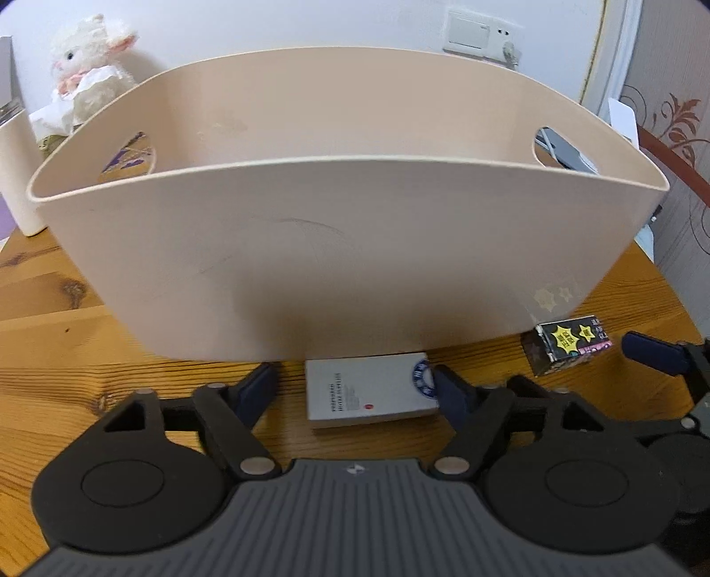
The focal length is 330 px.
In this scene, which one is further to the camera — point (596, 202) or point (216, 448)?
point (596, 202)

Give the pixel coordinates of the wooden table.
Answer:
[53, 355]

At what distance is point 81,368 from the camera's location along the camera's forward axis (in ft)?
0.496

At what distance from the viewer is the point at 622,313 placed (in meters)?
0.200

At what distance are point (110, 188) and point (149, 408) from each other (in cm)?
6.2

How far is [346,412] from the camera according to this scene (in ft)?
0.454

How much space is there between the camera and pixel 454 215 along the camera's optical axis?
0.289 feet

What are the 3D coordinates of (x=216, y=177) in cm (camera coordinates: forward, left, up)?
(6.9, 3.2, 2.6)

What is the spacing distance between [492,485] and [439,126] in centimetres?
27.8

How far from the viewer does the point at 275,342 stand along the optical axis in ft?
0.459

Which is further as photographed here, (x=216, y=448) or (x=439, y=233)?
(x=439, y=233)

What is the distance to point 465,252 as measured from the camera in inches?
4.05

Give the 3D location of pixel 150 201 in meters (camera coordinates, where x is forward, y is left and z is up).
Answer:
(0.071, 0.053, 0.023)

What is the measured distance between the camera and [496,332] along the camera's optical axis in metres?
0.162

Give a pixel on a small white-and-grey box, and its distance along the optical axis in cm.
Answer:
(368,394), 14.4 cm

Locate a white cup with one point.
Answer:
(17,177)

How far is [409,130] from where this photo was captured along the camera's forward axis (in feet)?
0.853

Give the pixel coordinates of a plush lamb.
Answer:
(89,75)

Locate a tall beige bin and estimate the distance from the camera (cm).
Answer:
[310,275], 10.4 cm

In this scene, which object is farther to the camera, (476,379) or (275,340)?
(476,379)

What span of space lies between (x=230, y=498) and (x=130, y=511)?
20 mm

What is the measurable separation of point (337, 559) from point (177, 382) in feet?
0.496
